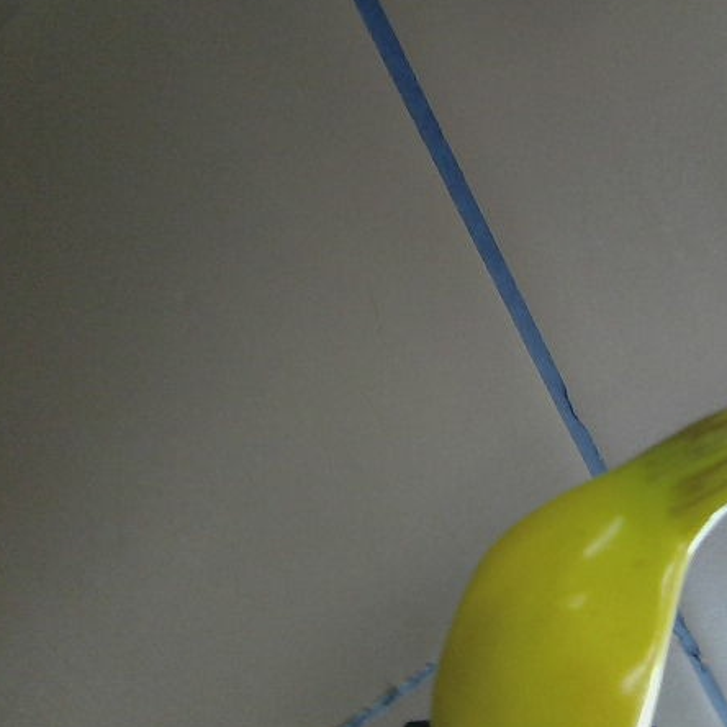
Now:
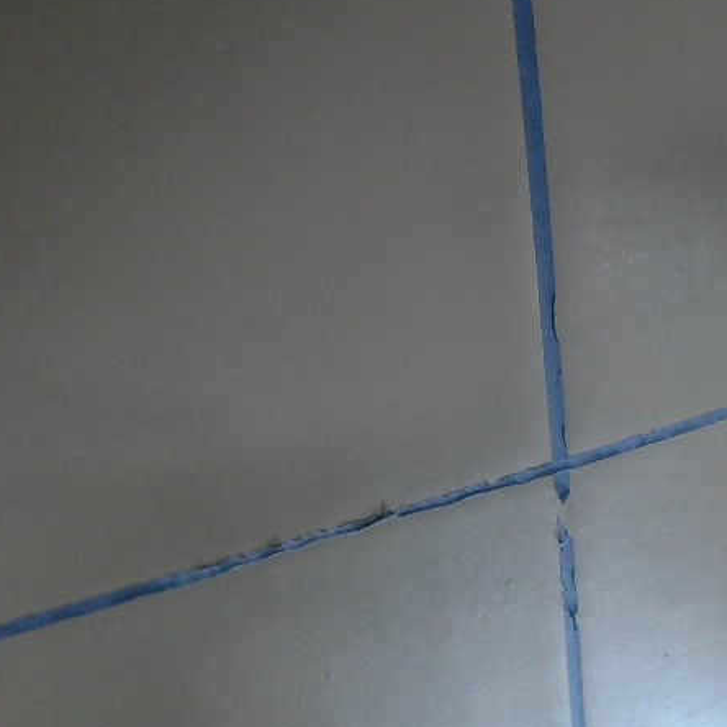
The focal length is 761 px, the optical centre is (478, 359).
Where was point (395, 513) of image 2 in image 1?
hidden
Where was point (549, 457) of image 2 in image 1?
hidden
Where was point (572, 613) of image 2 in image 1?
[697, 657]
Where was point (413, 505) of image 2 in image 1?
hidden
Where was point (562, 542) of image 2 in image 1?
hidden
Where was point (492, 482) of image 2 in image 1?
hidden
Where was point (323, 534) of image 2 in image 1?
[434, 670]
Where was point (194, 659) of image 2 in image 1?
out of view
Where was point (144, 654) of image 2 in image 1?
out of view
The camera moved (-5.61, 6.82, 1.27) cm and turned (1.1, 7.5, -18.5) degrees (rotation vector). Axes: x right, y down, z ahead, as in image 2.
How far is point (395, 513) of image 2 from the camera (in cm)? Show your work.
In image 1: hidden, so can't triangulate
Depth by eye ≈ 43.9 cm
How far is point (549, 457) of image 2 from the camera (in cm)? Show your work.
In image 1: hidden, so can't triangulate
Depth by eye ≈ 46.1 cm
